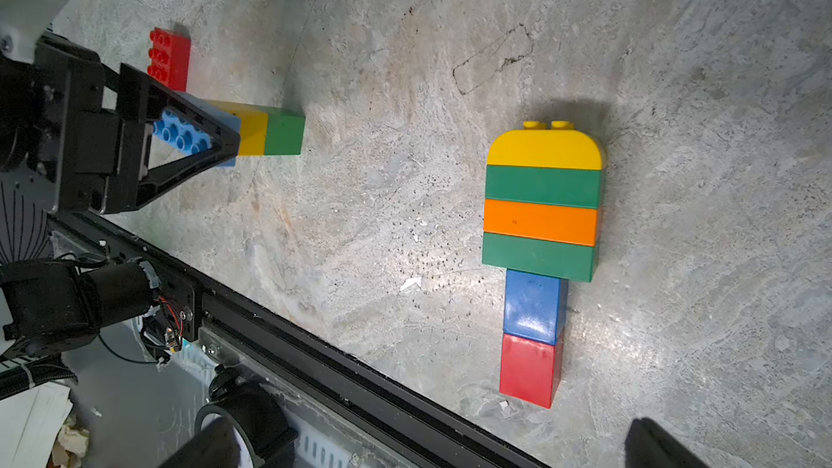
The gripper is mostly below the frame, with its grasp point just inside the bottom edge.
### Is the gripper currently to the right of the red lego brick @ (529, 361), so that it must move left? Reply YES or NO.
NO

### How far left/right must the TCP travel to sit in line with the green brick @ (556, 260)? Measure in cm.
To line the gripper up with the green brick @ (556, 260), it needs to move 7.2 centimeters to the right.

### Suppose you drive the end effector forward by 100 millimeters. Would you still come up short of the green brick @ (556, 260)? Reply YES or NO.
YES

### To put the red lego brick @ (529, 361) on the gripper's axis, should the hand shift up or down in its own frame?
To aim directly at the red lego brick @ (529, 361), the end effector must shift, in its own frame, down.

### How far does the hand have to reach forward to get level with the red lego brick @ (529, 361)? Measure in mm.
In the pointing direction, the distance still to close between the jaws and the red lego brick @ (529, 361) is 115 millimeters.

